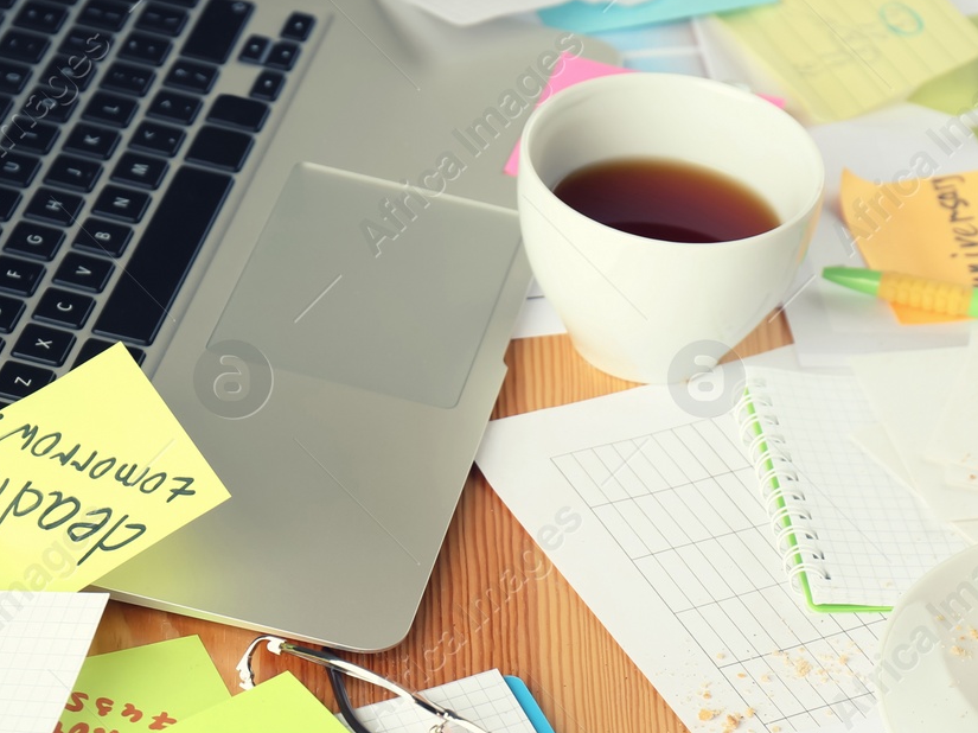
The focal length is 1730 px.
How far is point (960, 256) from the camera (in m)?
0.57
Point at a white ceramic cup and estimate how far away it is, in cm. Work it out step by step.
Pixel: (665, 278)
Edge pixels: (634, 380), (691, 80)
Size in pixels = √((691 − 634)² + (380 − 80)²) = 305 px
True size ≈ 8.7 cm
Distance = focal length × true size ÷ size in pixels = 1730 × 8.7 ÷ 305 = 49.3 cm
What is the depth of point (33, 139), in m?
0.52
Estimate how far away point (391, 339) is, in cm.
50.5
